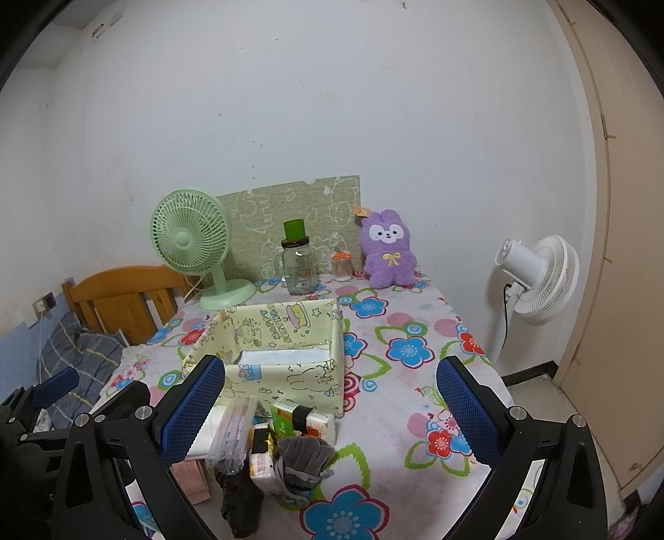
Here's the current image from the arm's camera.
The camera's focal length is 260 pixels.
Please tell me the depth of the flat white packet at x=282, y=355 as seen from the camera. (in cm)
Around 41.3 centimetres
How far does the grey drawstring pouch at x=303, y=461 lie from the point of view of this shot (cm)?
Around 20.5 centimetres
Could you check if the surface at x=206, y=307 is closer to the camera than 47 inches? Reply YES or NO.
YES
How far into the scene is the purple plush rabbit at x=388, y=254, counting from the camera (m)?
Around 0.618 metres
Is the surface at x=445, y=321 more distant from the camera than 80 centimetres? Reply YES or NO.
NO
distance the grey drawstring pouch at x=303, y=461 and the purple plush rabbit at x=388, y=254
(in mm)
Around 510 millimetres
